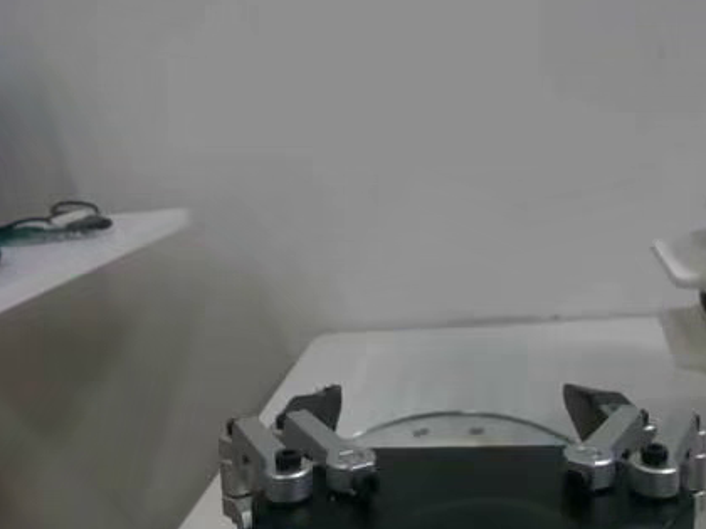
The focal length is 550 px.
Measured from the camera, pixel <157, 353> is 90 centimeters away.
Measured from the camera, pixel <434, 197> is 71 centimeters away.
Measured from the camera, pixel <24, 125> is 84 centimeters away.
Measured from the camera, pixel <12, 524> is 111 centimeters away.
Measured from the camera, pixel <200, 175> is 79 centimeters away.
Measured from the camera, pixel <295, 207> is 77 centimeters away.
